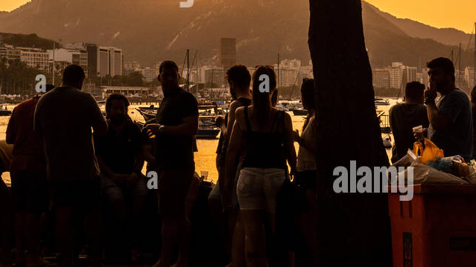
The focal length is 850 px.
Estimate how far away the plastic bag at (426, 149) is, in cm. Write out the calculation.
Edges: (416, 158), (441, 149)
Physical span ~ 18.2 cm
Span in the image = sqrt((441 - 416)**2 + (158 - 149)**2) = 27 px
Depth = focal length * physical span / span in the image = 850 * 18.2 / 27 = 573.0 cm
